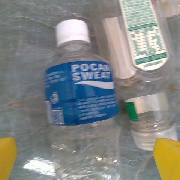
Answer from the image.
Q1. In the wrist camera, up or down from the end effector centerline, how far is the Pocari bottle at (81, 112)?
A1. 1.1 cm up

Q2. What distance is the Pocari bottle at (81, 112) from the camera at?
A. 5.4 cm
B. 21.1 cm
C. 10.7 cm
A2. C

